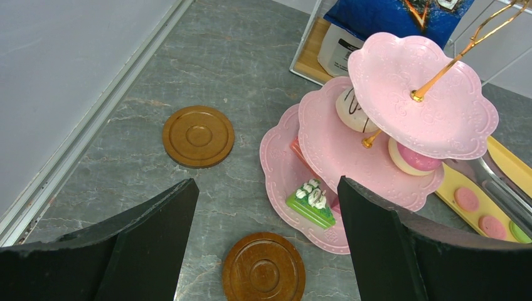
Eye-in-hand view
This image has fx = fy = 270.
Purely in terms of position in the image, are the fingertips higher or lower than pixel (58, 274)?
higher
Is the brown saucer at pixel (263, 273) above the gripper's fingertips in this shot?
no
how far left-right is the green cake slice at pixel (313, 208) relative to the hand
6.2 centimeters to the right
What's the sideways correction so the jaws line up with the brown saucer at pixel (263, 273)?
0.7 centimeters to the left
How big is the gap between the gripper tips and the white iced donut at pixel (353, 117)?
24.0 centimeters
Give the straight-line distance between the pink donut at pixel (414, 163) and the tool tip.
25.7 centimeters
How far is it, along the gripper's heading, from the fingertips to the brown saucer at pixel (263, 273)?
2.0 centimeters
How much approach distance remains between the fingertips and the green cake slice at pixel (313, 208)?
9.8 centimeters
